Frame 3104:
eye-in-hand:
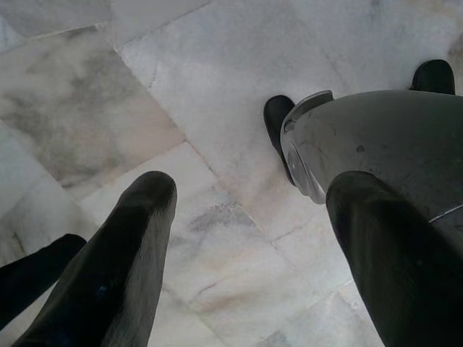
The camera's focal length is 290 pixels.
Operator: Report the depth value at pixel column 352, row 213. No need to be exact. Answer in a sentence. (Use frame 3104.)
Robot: The camera sees pixel column 352, row 213 at a depth of 3 inches.
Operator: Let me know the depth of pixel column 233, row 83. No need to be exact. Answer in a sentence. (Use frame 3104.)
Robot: Pixel column 233, row 83 appears at a camera distance of 22 inches.
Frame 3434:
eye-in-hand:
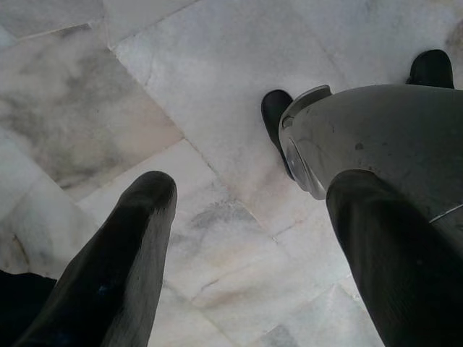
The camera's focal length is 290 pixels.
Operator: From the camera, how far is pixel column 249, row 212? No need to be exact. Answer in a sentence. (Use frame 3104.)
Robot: From where the picture was taken, pixel column 249, row 212 is about 25 inches away.
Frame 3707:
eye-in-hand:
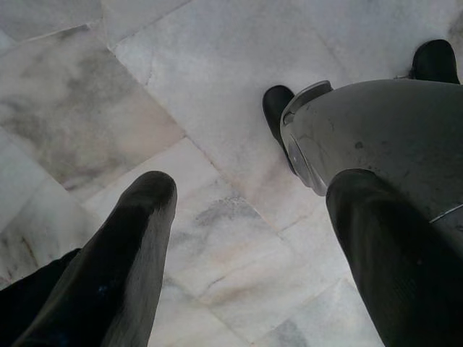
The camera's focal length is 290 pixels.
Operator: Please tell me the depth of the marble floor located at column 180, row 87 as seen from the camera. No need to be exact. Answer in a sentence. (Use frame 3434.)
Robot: The marble floor located at column 180, row 87 has a depth from the camera of 22 inches.
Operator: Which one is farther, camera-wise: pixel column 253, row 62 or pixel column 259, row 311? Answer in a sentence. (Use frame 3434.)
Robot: Measured from the camera, the farther of pixel column 253, row 62 and pixel column 259, row 311 is pixel column 259, row 311.
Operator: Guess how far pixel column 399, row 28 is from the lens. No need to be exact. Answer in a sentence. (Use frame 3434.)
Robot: Pixel column 399, row 28 is at a depth of 21 inches.
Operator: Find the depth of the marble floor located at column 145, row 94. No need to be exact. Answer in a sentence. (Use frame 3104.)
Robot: Looking through the camera, the marble floor located at column 145, row 94 is about 22 inches away.
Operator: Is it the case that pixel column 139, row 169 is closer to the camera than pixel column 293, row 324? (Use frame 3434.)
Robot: Yes.
